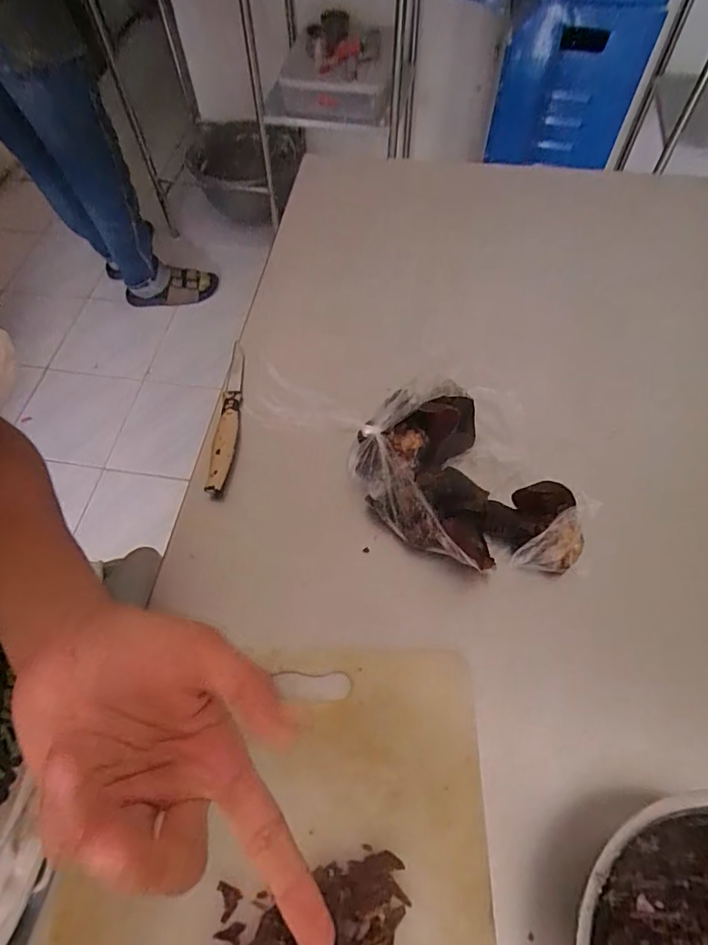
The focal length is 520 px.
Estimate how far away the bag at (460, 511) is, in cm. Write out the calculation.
Edges: (381, 405), (562, 575)
Actual size across the line of sight: about 17.8 cm
Apparent size = sqrt((562 - 381)^2 + (575 - 405)^2) = 248 px
Depth = focal length * actual size / apparent size = 520 * 17.8 / 248 = 37.3 cm
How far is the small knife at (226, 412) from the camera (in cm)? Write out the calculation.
Edges: (242, 348), (212, 498)
Actual size across the line of sight: about 12.9 cm
Apparent size = sqrt((242 - 212)^2 + (498 - 348)^2) = 153 px
Depth = focal length * actual size / apparent size = 520 * 12.9 / 153 = 43.8 cm
